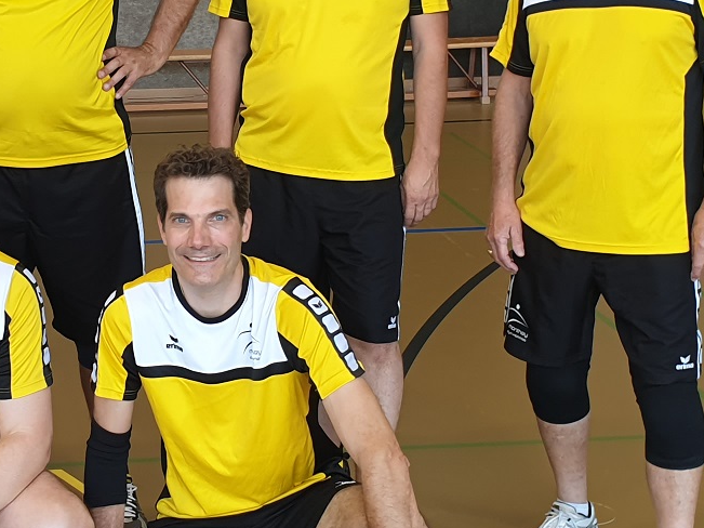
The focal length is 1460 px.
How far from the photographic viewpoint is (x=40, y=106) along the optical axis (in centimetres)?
355

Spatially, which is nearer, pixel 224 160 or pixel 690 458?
pixel 224 160

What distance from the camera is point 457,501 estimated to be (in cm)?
407

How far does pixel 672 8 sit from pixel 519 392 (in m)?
1.90

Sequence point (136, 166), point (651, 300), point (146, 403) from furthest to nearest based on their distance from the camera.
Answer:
point (136, 166) → point (146, 403) → point (651, 300)

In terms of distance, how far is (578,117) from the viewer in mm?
3417

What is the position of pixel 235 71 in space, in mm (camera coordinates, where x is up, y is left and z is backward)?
(497, 303, -3775)

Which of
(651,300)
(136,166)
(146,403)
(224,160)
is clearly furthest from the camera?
(136,166)

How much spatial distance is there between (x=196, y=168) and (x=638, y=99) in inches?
43.7

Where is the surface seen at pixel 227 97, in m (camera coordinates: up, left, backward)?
(0.43, 0.32, -3.76)

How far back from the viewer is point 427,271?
634cm

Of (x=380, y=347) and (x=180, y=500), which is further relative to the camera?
(x=380, y=347)

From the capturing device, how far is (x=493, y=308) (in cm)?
582

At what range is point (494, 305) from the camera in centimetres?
587

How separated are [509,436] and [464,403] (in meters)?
0.30

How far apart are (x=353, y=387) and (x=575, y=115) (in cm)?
94

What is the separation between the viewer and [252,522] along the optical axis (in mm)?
2970

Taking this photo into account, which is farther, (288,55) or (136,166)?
(136,166)

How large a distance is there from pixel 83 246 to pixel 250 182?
513mm

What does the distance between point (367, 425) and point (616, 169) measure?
3.14ft

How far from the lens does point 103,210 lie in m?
3.66

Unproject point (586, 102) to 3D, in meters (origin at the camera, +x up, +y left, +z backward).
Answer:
(0.36, -0.52, -3.40)

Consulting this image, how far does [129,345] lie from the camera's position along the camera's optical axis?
9.52ft
